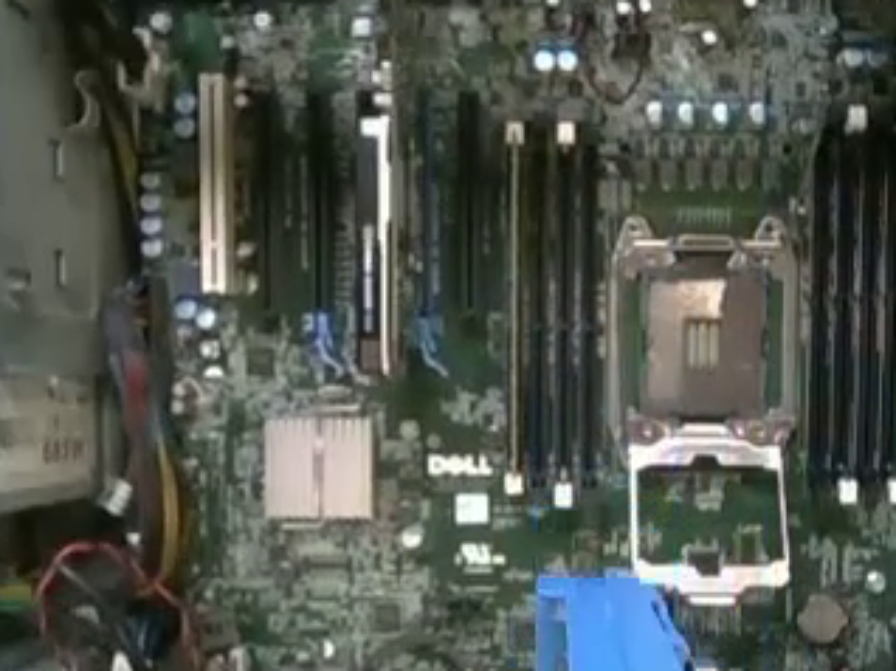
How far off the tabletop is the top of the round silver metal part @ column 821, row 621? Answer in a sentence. The top of the round silver metal part @ column 821, row 621 is 2.2 cm above the tabletop.
